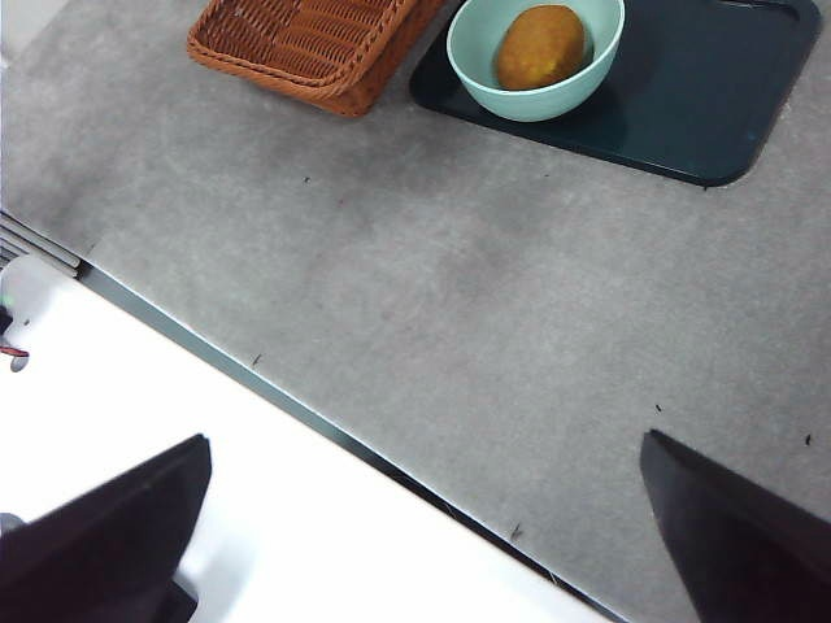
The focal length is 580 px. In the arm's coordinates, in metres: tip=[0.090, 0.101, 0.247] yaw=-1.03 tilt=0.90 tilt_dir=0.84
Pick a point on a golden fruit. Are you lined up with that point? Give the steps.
Golden fruit: pixel (539, 48)
Going straight down, the gripper lands at: (569, 550)
Error right in the picture ≈ 0.019 m, ignoring height (the point only appears left of the landing spot because of the viewpoint)
Error up in the picture ≈ 0.316 m
Picture right, in the arm's axes = (cos(yaw), sin(yaw)) = (cos(-1.03), sin(-1.03)) = (0.515, -0.857)
Picture up, in the arm's axes = (-sin(yaw), cos(yaw)) = (0.857, 0.515)
Move = error right × picture right + error up × picture up = 0.019 × (0.515, -0.857) + 0.316 × (0.857, 0.515) = (0.281, 0.146) m
Target = tip + move = (0.090, 0.101) + (0.281, 0.146) = (0.371, 0.247) m
Distance to move = √(0.281² + 0.146²) = 0.317 m
Lined up (within 0.02 m)? 0.317 ≥ 0.02, so no
